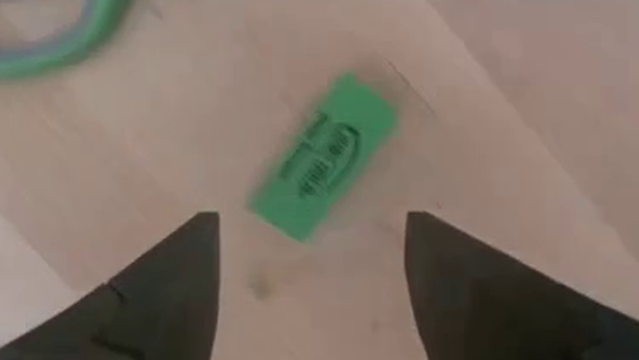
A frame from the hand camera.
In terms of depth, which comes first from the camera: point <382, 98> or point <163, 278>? point <163, 278>
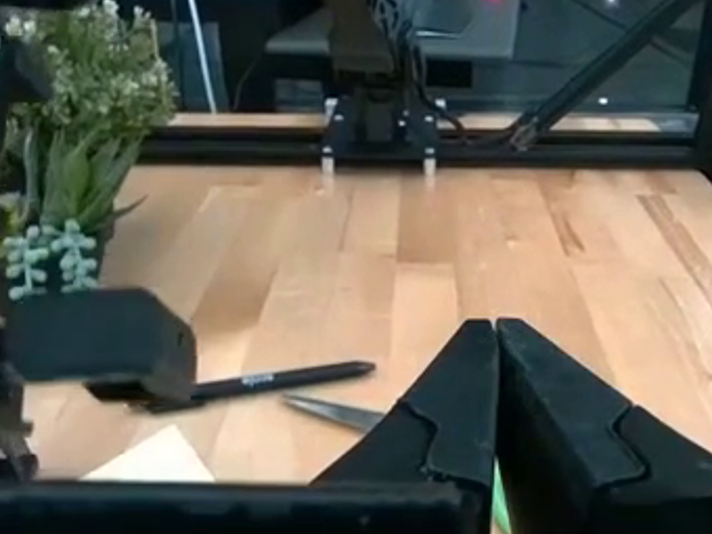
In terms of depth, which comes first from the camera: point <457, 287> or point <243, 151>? point <457, 287>
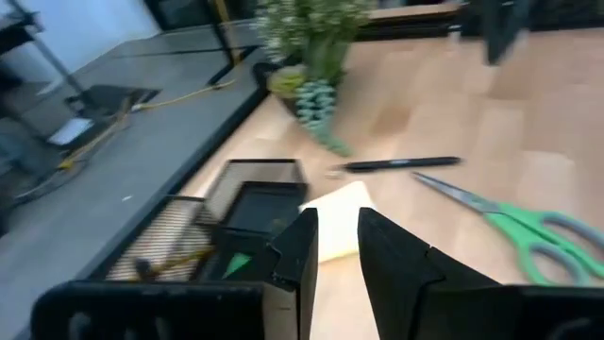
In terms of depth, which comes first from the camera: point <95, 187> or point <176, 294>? point <176, 294>
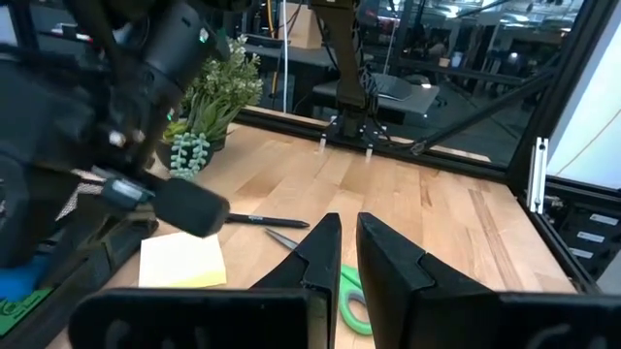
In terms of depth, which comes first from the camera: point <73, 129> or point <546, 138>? point <73, 129>
